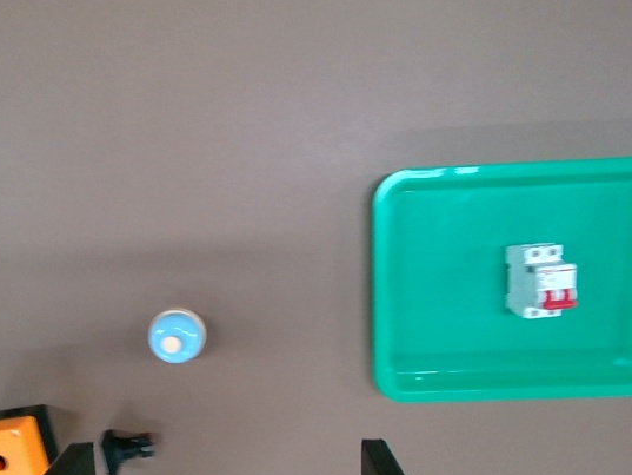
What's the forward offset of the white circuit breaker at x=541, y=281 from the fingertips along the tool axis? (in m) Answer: 0.294 m
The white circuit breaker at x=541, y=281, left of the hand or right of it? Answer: Right
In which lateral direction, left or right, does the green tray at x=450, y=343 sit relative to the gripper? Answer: Right
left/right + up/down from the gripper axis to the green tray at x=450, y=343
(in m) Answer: Right: 0.242 m; down: 0.055 m
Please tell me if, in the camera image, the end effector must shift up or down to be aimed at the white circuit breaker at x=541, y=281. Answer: Up
